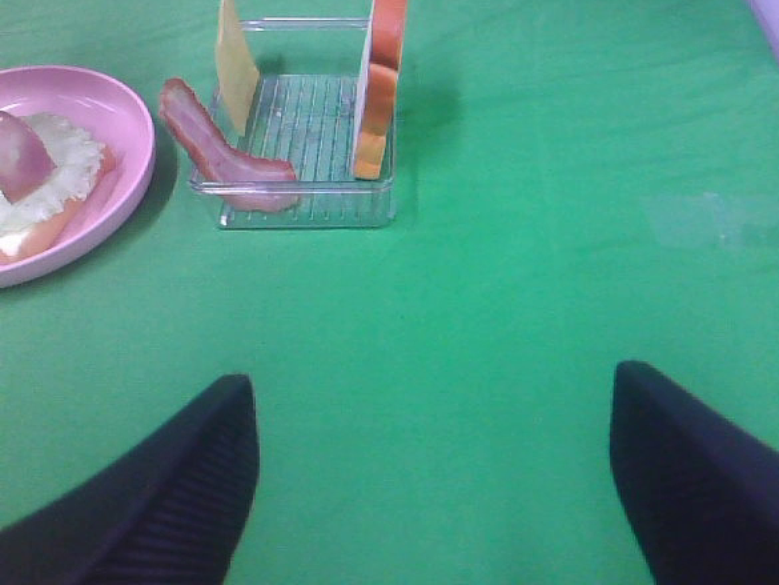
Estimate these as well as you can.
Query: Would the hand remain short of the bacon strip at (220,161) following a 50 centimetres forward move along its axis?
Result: No.
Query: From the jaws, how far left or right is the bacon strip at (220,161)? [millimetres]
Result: 131 millimetres left, approximately.
